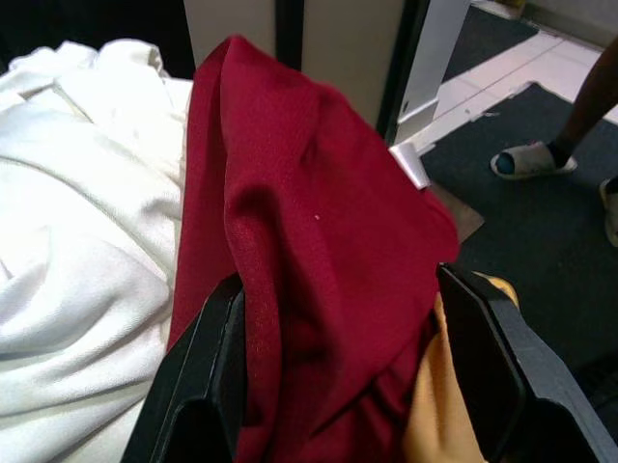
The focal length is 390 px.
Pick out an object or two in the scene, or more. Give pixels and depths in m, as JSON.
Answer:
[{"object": "dark red fabric garment", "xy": [309, 252], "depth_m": 0.098}]

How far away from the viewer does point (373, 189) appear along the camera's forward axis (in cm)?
15.8

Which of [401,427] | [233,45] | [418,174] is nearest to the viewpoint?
[401,427]

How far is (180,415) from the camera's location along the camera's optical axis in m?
0.064

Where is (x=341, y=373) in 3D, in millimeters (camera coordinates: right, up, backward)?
(8, -37, -99)

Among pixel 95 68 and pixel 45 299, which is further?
pixel 95 68

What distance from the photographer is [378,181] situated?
0.163m

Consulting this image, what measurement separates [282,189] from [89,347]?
62 mm

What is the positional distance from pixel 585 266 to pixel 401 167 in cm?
93.5

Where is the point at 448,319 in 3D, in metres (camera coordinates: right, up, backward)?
(0.037, -0.025, -0.105)

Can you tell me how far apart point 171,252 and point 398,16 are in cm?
90.6

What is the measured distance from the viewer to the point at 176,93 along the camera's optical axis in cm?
16.4

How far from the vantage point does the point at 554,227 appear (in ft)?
3.155

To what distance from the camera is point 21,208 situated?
112 mm

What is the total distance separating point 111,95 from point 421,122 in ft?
3.636

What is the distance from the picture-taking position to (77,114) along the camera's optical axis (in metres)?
0.146

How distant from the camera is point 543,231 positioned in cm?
95.4

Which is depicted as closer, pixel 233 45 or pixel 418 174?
pixel 233 45
